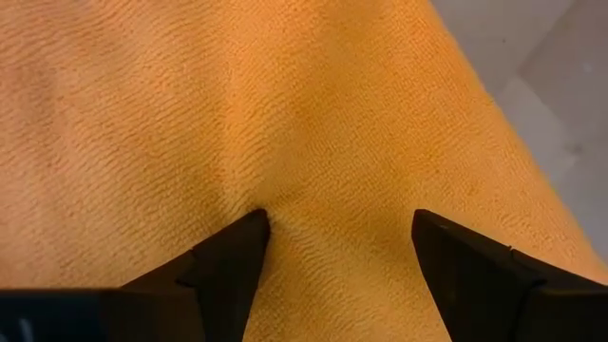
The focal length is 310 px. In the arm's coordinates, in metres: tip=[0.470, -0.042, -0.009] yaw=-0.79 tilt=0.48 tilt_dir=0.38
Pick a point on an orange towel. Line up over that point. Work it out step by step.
Orange towel: at (197, 110)
Spot straight below the gripper: (335, 227)
Error right in the picture: about -0.048 m
Error up in the picture: about 0.039 m
Picture right, in the arm's axes = (cos(yaw), sin(yaw)) = (cos(-0.79), sin(-0.79)) = (0.704, -0.710)
Picture up, in the arm's axes = (-sin(yaw), cos(yaw)) = (0.710, 0.704)
Move = error right * picture right + error up * picture up = -0.048 * (0.704, -0.710) + 0.039 * (0.710, 0.704) = (-0.006, 0.062) m
New position = tip + move = (0.470, -0.042) + (-0.006, 0.062) = (0.464, 0.020) m
Length of the move = sqrt((-0.006)^2 + 0.062^2) = 0.062 m
Lined up before moving (within 0.02 m)? 0.062 >= 0.02, so no
